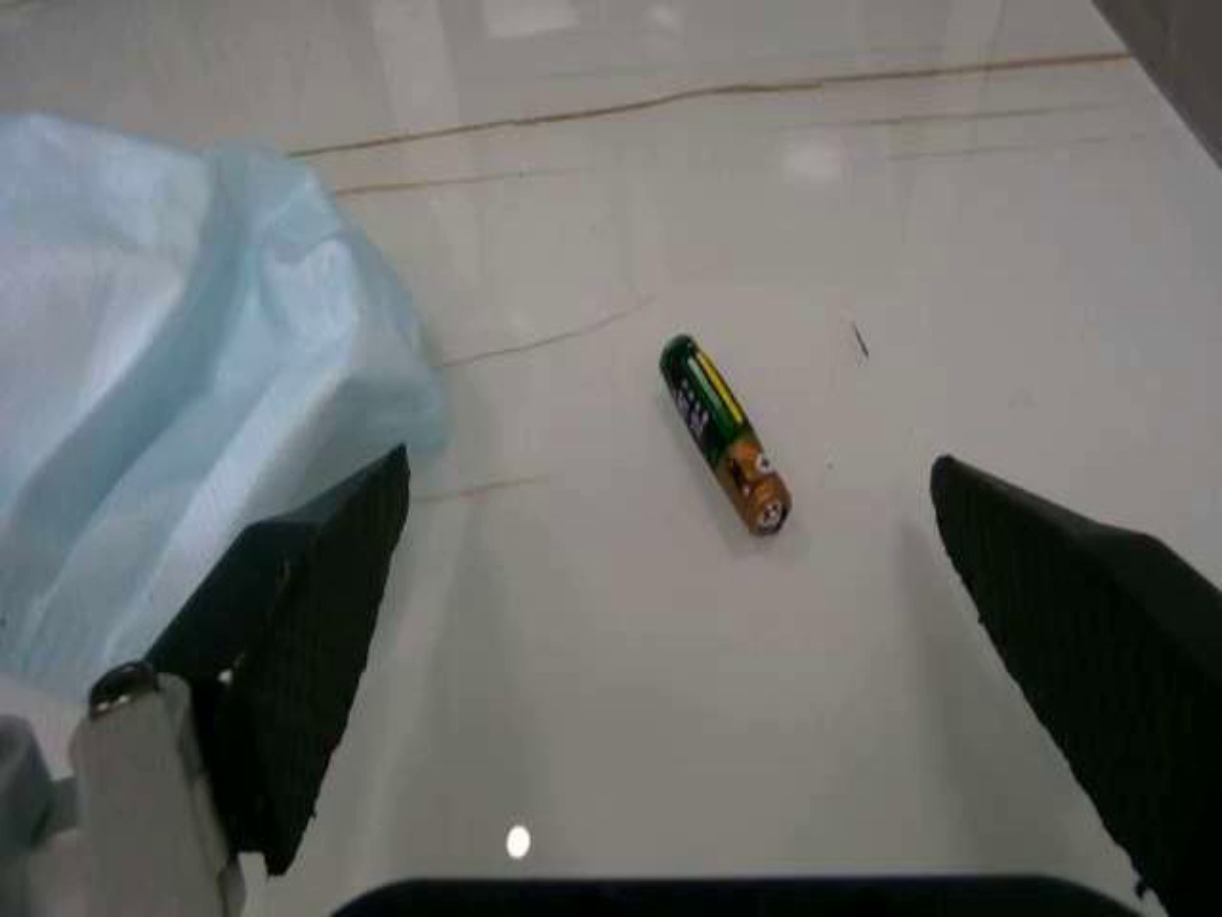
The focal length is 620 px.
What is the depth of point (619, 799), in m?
0.100
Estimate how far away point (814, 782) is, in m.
0.099
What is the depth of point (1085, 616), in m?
0.082
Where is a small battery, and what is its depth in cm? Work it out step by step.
Position in the image: (715, 419)
Opposite edges: (701, 448), (749, 421)
Size in pixels = √((749 − 701)² + (448 − 421)²) = 55 px
True size ≈ 1.1 cm
Depth = focal length × true size ÷ size in pixels = 620 × 1.1 ÷ 55 = 12.4 cm
